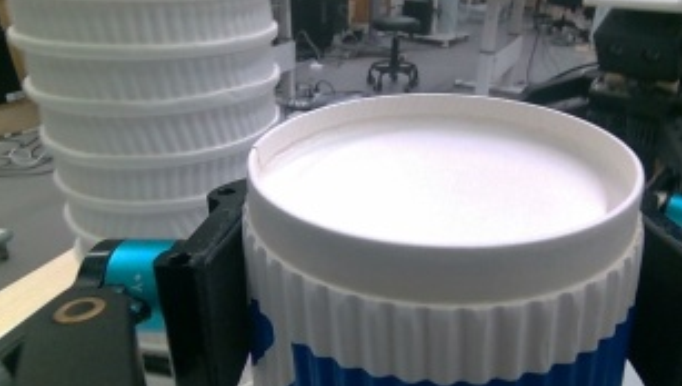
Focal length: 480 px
<question>Which sits closer to the camera, the spot at pixel (36,151) or the spot at pixel (469,376), in this frame?</question>
<answer>The spot at pixel (469,376).</answer>
<question>If you measured from the camera, how much farther would the spot at pixel (600,105) be than the spot at pixel (565,254)? Round it.</question>
<answer>Roughly 19 cm.</answer>
<question>Is it the case that the cup seen at (445,305) is closer to the camera than the spot at pixel (196,12)? (Y/N)</question>
<answer>Y.</answer>
<question>camera to the spot at pixel (672,116) distance pls
Round it.</question>
<answer>Roughly 22 cm.</answer>
<question>Please determine how far apart the spot at pixel (469,376) and the spot at pixel (449,300) are. Round it.</question>
<answer>Roughly 1 cm.</answer>
<question>Can you tell how far the spot at pixel (449,300) is from the camera? Round it.</question>
<answer>Roughly 6 cm.</answer>
